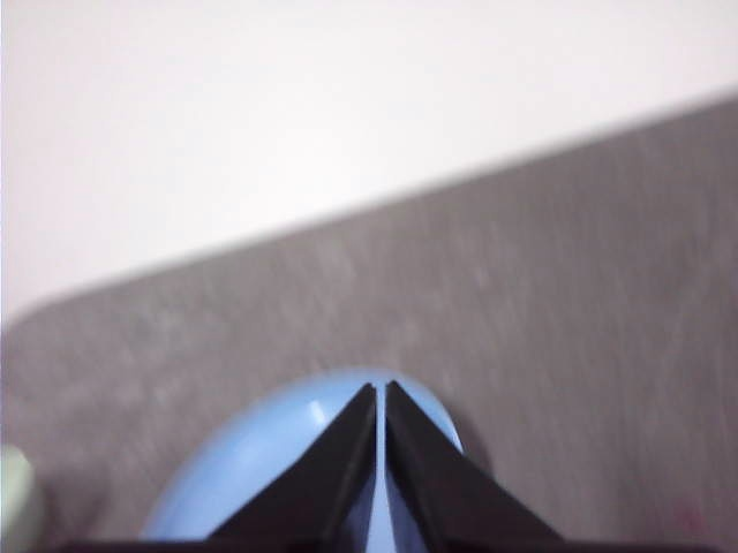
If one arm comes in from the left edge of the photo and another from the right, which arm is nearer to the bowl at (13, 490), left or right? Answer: left
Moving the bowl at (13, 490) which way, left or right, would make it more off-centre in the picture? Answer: left
